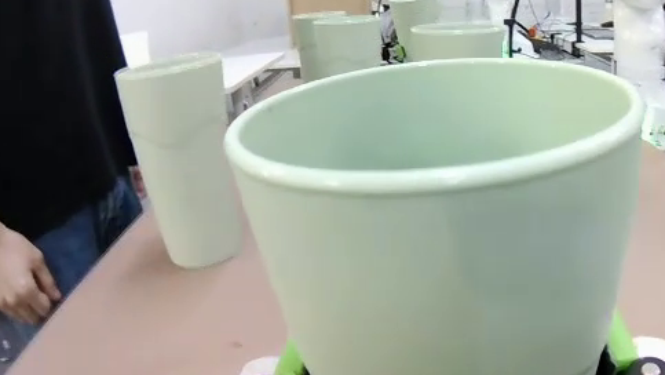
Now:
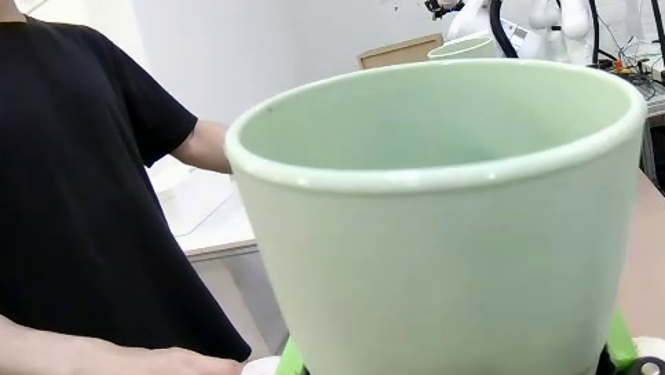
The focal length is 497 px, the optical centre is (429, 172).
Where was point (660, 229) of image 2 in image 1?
hidden
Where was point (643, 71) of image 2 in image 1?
[555, 42]
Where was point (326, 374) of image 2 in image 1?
on the gripper
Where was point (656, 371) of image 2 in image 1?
on the gripper
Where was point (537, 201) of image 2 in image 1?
on the gripper
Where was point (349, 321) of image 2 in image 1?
on the gripper
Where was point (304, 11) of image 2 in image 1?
out of view
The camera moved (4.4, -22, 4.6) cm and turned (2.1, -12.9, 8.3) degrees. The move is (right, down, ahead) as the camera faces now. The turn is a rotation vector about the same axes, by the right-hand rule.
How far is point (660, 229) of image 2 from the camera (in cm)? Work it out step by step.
In image 1: hidden, so can't triangulate
Estimated depth ≈ 69.9 cm
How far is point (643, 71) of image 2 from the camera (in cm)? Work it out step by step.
In image 1: (555, 42)
Lens distortion: too large to triangulate
Estimated depth ≈ 227.6 cm
